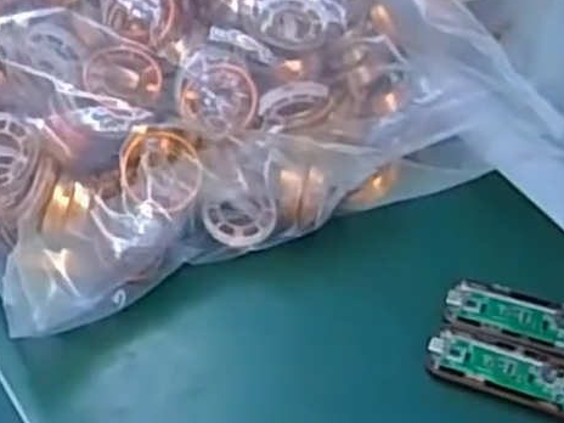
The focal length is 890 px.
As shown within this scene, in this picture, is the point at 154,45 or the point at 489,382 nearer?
the point at 489,382

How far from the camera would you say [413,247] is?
0.495 meters

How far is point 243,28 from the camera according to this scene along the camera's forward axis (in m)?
0.499

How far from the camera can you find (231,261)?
481 mm

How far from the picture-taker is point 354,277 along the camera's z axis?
1.570 feet

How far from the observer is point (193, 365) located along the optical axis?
0.467 meters

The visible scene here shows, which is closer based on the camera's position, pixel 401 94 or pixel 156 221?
pixel 156 221

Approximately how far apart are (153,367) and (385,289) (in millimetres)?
130

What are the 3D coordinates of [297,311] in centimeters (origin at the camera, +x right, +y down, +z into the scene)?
(0.8, 5.4, 47.1)

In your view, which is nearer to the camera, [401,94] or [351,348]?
[351,348]

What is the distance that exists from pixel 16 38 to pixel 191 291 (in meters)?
0.175

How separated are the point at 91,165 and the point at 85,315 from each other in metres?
0.087

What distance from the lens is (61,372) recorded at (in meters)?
0.455

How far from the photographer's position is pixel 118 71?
48.2cm

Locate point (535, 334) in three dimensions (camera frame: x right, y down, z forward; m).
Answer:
(0.128, 0.063, 0.452)

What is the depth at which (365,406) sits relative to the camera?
0.446 m

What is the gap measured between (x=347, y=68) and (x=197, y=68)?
8.7cm

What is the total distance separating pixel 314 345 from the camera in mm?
463

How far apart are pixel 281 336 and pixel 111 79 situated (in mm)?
166

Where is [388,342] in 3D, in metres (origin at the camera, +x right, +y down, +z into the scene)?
(0.054, 0.067, 0.452)
